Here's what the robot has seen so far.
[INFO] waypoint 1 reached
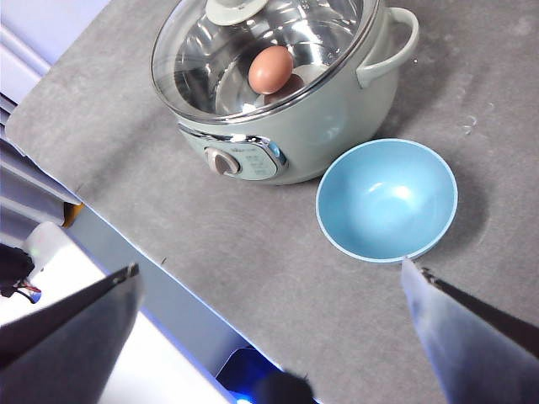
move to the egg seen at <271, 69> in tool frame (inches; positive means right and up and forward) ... -0.2, 2.2, 13.0
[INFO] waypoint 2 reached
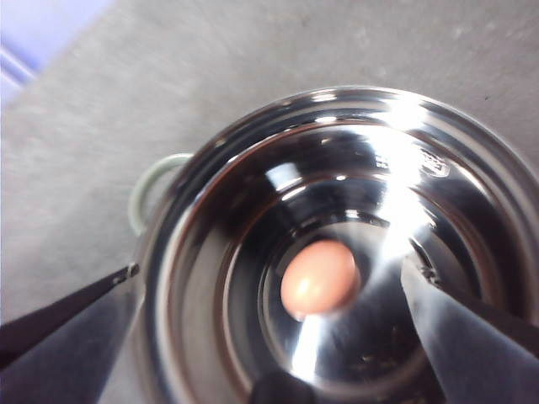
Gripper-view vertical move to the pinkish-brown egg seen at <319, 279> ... down
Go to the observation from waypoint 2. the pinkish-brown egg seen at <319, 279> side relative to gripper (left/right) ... right
